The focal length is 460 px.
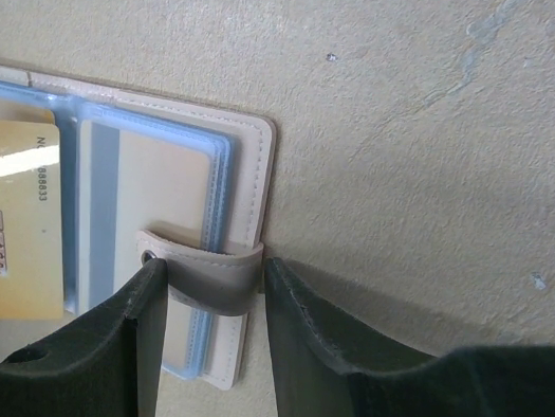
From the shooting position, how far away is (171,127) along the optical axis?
0.478ft

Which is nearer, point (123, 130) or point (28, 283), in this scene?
point (123, 130)

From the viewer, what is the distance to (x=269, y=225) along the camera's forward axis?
0.149m

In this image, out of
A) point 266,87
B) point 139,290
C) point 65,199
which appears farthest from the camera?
point 65,199

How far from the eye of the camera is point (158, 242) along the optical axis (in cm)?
15.3

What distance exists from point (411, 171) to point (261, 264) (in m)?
0.056

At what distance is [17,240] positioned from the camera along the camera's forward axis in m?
0.167

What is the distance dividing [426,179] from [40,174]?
0.429ft

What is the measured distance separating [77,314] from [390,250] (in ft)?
0.443

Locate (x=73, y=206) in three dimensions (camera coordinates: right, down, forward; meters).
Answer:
(-0.079, -0.001, 0.169)

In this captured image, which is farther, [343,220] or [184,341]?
[184,341]

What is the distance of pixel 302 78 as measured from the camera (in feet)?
0.431

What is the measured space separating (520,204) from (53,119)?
15.1cm

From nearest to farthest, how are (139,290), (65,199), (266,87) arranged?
(139,290) → (266,87) → (65,199)

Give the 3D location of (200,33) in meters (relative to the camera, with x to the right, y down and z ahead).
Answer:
(-0.024, -0.053, 0.139)

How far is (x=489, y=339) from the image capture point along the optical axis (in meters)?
0.134

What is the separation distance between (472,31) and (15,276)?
17.5 centimetres

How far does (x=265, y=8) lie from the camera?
5.09 inches

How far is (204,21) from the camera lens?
5.39 inches

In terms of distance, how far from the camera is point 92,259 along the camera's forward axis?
0.175 meters

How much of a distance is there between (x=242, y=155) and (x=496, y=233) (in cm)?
7.3

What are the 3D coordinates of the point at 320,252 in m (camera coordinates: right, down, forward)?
(0.013, 0.014, 0.145)

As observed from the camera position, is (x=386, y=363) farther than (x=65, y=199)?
No
